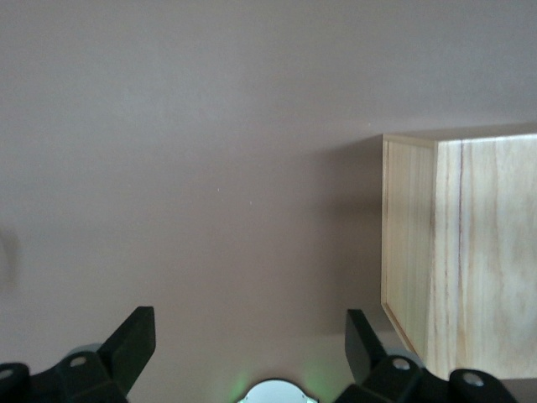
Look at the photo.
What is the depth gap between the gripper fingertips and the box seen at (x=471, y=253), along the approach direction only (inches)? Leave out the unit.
9.7

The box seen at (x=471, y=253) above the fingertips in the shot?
yes

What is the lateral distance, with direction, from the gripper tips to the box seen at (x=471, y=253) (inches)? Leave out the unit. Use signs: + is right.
10.4

